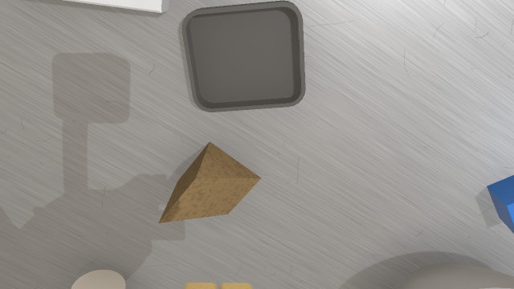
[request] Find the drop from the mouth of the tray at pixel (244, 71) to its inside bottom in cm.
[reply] 1.3
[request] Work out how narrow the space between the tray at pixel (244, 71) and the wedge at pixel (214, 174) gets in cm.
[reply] 3.0
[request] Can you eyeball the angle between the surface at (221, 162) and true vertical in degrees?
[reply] 0
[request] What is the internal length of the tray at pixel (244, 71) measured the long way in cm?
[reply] 7.2
